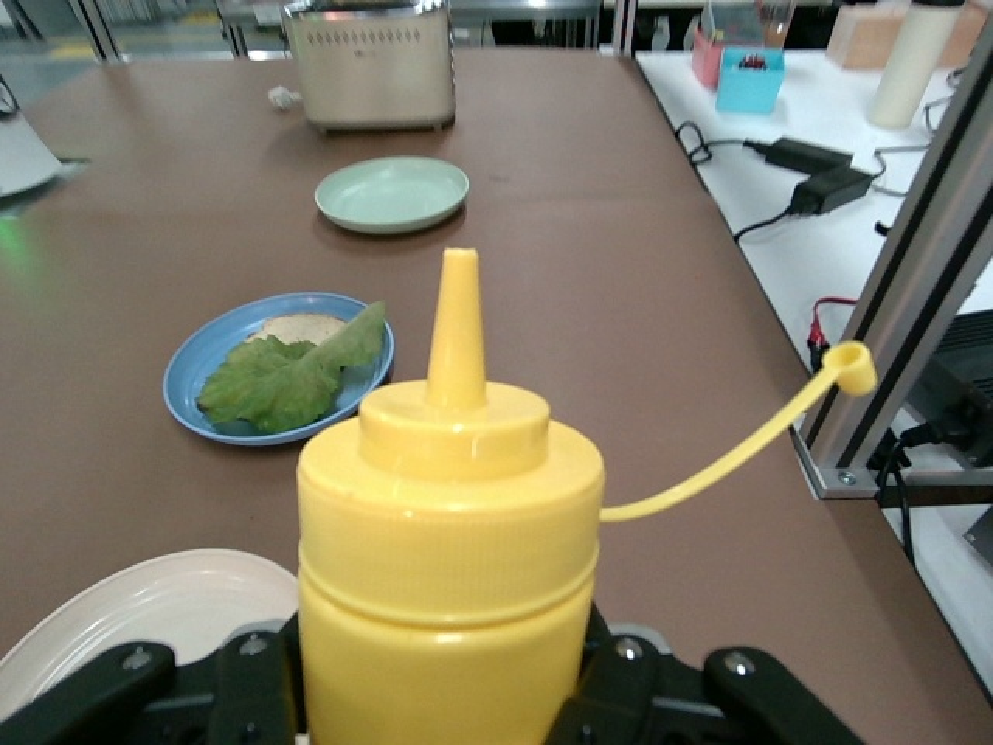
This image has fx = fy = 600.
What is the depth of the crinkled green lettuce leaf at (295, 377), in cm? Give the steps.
Physical span ≈ 15.3 cm
Edges: (198, 407), (379, 352)
Span in pixels = sqrt((379 - 198)^2 + (407 - 352)^2) = 189 px
Depth = focal length * physical span / span in pixels = 600 * 15.3 / 189 = 48.6 cm
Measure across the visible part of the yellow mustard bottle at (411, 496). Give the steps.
Physical span ≈ 4.8 cm
Edges: (300, 496), (601, 496)
Span in pixels = 601 - 300 = 301 px
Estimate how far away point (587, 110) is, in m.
1.058
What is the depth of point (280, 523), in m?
0.431
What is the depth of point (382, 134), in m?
0.992
